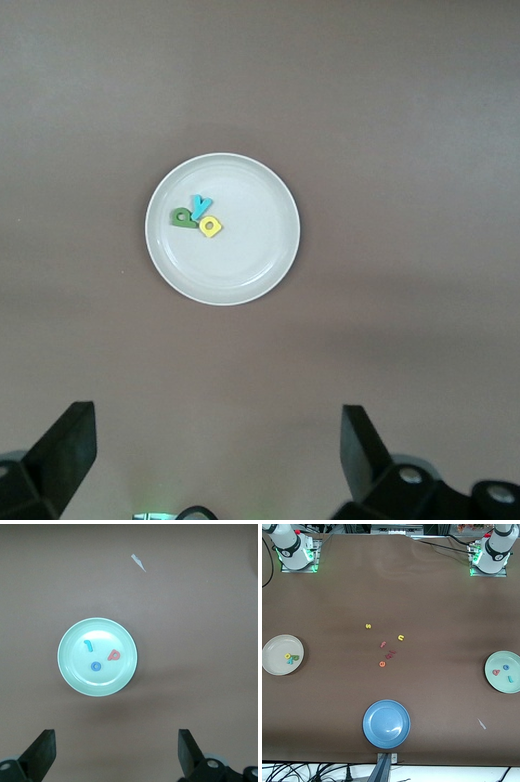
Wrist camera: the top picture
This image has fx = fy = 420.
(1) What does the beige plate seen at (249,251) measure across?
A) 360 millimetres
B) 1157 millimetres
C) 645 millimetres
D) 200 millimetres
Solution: D
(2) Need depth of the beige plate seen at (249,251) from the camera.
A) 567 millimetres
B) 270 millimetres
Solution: A
